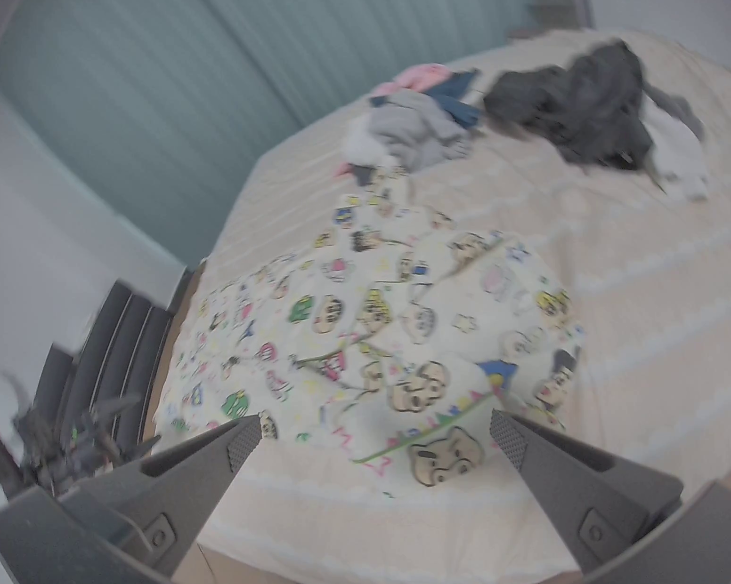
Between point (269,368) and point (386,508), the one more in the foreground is point (386,508).
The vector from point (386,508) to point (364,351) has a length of 15.4 cm.
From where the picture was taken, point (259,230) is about 59.7 cm away.
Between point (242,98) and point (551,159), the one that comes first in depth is point (551,159).
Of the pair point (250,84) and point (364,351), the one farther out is point (250,84).
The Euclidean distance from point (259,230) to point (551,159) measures 63.4 cm.
